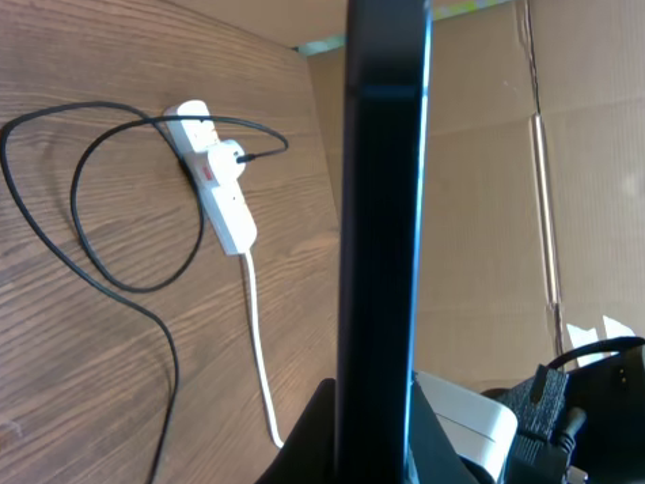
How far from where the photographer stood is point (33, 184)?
0.391 meters

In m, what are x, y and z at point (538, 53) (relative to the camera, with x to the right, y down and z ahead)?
(0.403, -0.351, 0.795)

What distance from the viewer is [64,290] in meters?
0.406

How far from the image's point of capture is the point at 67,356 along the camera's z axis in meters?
0.400

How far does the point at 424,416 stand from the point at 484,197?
2.856 ft

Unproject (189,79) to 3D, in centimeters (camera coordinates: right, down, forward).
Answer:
(-17.5, -21.4, 59.4)

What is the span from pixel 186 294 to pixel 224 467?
22.8 centimetres

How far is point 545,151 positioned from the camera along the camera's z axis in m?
0.823

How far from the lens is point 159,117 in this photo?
51.8 cm

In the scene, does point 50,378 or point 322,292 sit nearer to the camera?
point 50,378

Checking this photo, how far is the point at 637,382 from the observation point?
189mm

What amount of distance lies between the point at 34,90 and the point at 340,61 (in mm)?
674

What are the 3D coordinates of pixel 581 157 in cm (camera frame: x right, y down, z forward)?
(49.2, -16.1, 80.3)

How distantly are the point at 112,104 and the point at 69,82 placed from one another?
4.5cm

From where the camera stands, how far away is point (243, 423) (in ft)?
2.015

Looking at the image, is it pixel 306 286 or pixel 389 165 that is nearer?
pixel 389 165

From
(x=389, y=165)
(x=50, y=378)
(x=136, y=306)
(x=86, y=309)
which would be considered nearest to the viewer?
(x=389, y=165)

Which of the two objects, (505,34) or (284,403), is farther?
(505,34)

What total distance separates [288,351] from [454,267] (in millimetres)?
410

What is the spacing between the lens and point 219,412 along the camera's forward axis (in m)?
0.571

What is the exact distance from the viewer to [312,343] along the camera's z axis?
82.7 cm

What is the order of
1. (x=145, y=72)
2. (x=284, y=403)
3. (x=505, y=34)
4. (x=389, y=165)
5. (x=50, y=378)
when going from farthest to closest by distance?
(x=505, y=34) → (x=284, y=403) → (x=145, y=72) → (x=50, y=378) → (x=389, y=165)

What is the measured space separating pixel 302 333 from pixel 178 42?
494mm
